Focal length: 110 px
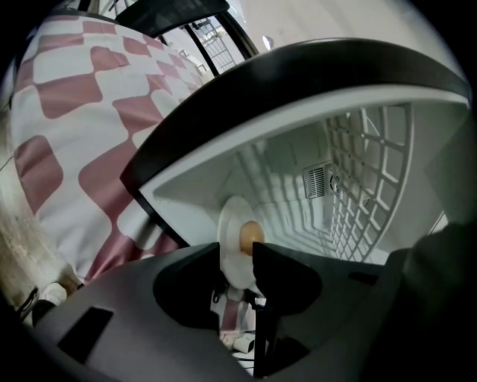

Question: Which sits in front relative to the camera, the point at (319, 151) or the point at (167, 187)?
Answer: The point at (167, 187)

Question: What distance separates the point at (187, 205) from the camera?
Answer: 110 mm

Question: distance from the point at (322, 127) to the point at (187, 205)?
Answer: 277 mm

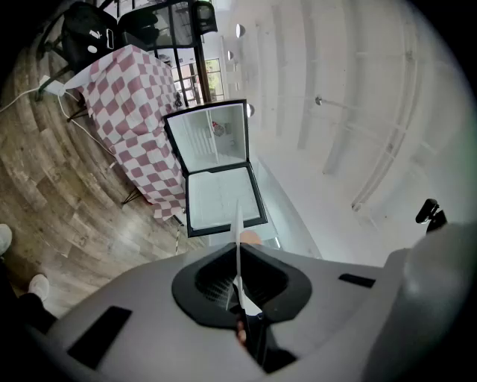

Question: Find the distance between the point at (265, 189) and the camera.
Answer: 3241 mm

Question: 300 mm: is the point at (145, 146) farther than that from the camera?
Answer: Yes

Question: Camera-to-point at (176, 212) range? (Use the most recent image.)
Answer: 811 mm

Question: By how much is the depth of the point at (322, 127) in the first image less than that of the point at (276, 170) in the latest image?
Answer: 2783 mm

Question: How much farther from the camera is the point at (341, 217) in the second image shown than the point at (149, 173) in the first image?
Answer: 1648 mm

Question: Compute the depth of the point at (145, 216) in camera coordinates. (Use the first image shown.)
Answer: 102 mm

